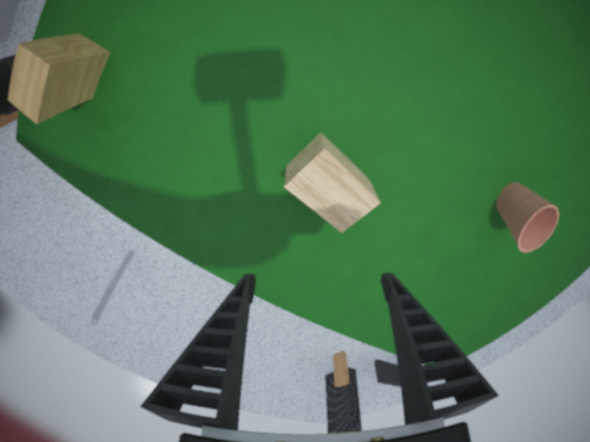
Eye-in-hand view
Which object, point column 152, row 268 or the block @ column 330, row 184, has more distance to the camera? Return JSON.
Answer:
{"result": "point column 152, row 268"}
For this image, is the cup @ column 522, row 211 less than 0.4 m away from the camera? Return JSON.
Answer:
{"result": true}
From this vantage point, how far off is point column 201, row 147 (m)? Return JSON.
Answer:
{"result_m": 0.269}
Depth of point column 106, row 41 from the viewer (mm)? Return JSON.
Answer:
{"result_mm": 186}
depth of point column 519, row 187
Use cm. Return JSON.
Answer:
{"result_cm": 26.4}
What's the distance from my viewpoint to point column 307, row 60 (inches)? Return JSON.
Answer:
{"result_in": 8.5}
